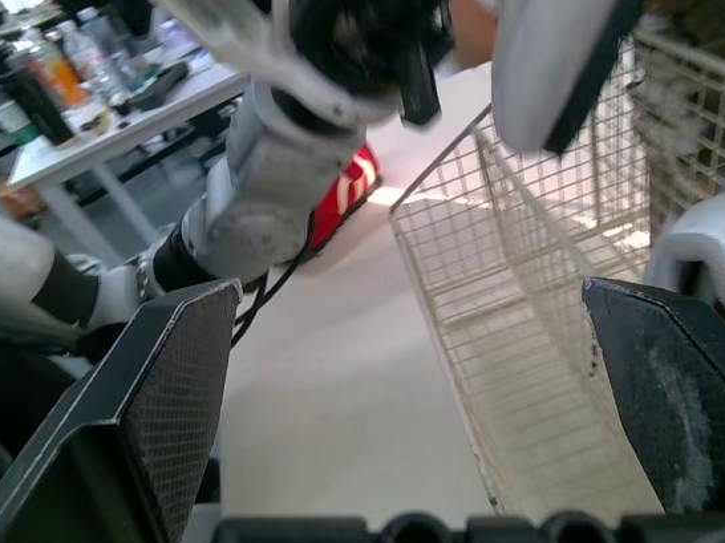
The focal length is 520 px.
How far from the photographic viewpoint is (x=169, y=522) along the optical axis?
0.069m

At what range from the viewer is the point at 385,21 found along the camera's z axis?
18.8cm

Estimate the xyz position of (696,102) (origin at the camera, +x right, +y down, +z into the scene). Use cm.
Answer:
(14.8, -7.5, 22.2)

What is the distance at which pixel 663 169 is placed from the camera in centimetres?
25.7

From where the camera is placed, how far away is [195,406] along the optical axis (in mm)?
80

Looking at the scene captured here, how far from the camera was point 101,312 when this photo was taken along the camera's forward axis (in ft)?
1.139

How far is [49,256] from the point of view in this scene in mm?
331

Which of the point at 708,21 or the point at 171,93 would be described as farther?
the point at 171,93

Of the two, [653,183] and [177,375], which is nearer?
[177,375]

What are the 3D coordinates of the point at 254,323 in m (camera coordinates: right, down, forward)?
(-0.097, 0.046, 0.465)

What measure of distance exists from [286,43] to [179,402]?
0.529 ft

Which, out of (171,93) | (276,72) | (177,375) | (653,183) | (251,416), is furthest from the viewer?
(171,93)

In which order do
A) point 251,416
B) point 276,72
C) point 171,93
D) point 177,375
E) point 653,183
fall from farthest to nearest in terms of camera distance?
point 171,93 → point 251,416 → point 653,183 → point 276,72 → point 177,375

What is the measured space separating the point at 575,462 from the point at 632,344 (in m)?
0.231

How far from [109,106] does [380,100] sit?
1.345 m

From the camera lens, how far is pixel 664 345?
0.073 m

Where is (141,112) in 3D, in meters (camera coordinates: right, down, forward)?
(-0.535, -0.386, 1.260)

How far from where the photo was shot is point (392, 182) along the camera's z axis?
22.43 inches

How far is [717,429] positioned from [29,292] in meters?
0.353

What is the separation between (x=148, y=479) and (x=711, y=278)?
13.9cm

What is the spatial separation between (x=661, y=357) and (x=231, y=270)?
0.272 meters

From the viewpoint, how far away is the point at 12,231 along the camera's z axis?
32.1 centimetres
